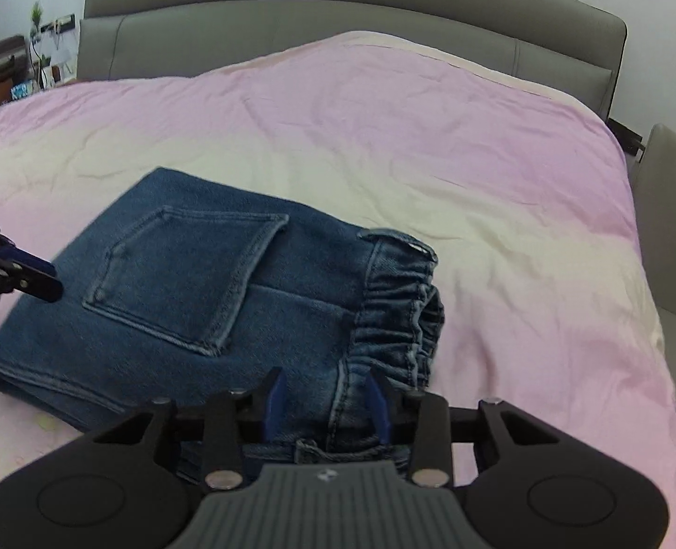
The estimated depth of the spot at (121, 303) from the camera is 16.8 centimeters.
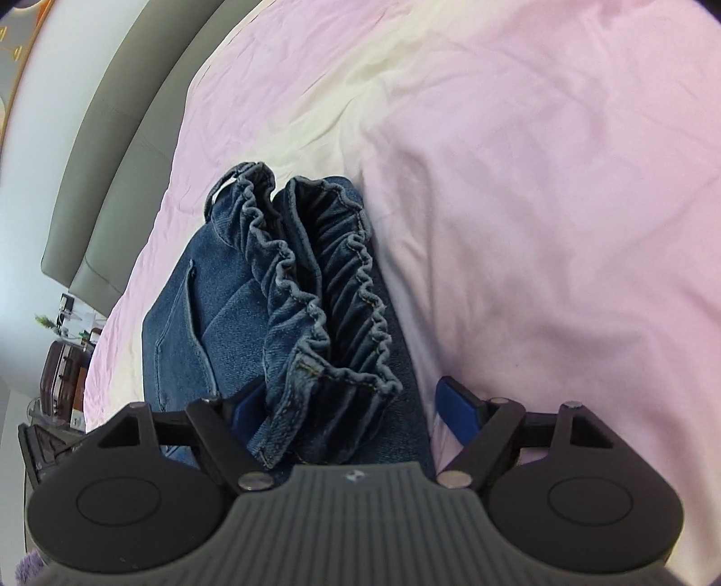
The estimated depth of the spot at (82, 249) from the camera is 104.5 centimeters.
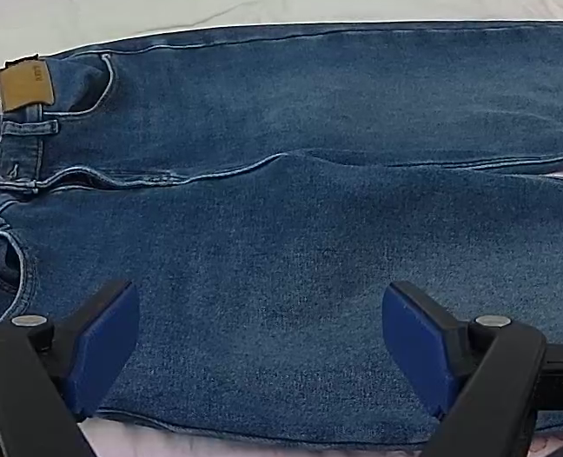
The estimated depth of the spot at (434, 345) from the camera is 10.6 centimeters.
